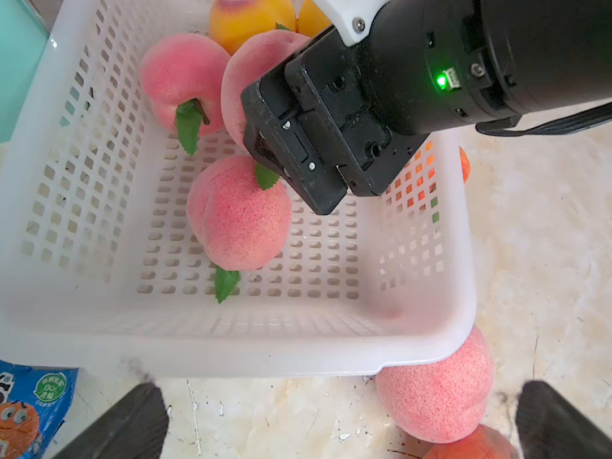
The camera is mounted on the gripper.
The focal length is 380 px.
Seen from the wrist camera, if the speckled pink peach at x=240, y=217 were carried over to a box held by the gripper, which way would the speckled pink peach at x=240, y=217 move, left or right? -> Right
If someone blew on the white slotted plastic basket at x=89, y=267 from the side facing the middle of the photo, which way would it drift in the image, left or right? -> Left
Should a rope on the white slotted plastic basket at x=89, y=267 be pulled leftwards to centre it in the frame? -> No
